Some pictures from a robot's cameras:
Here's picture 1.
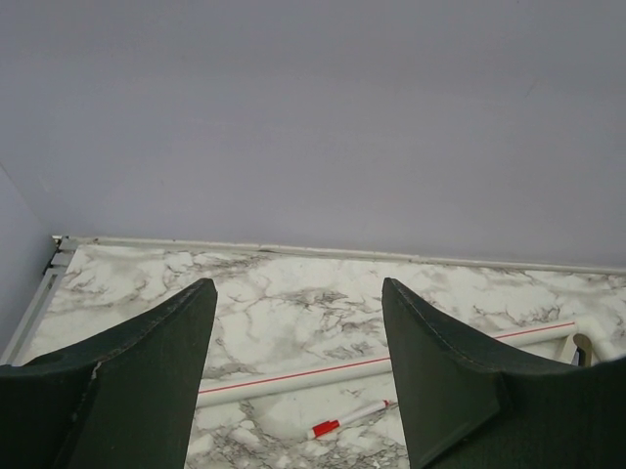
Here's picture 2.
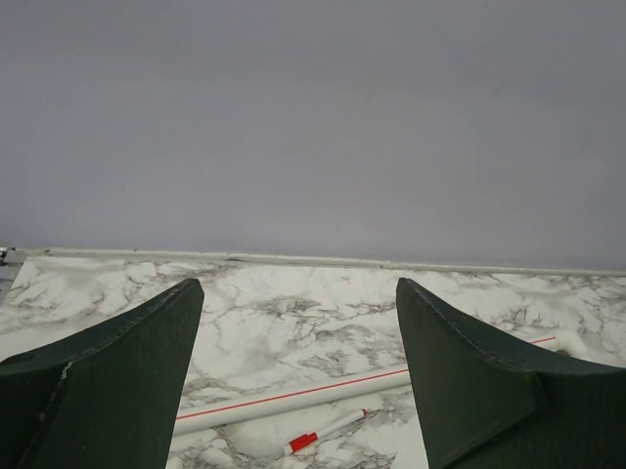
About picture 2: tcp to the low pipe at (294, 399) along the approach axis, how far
7.2 centimetres.

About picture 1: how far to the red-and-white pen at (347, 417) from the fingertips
40.0 centimetres.

